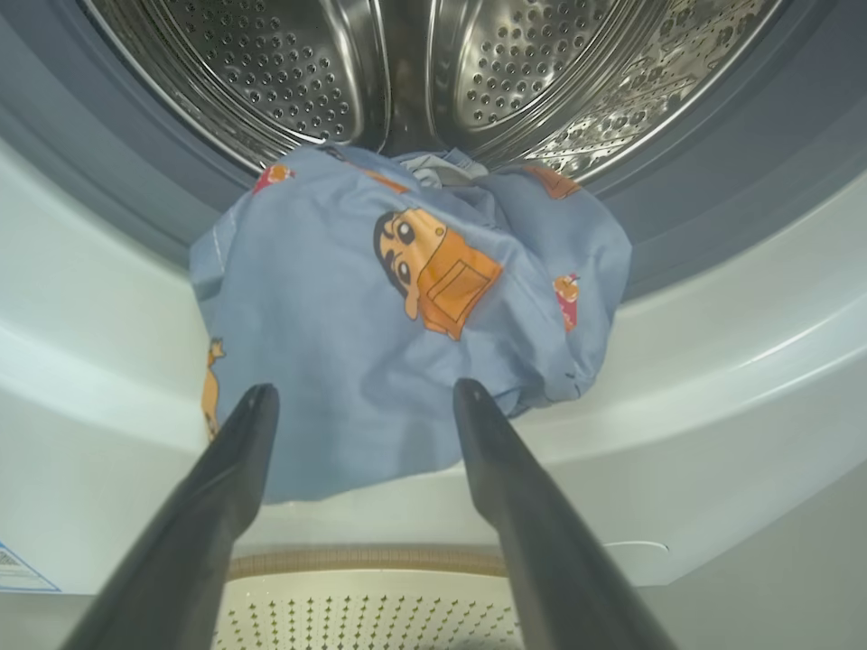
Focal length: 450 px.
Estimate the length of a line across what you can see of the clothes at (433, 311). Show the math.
Real span ≈ 14.3 cm
Edges: (207, 331), (622, 296)
Span in pixels = √((622 - 207)² + (331 - 296)²) = 416 px
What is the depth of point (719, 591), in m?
0.399
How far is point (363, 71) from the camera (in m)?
0.416
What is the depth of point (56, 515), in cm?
24.5
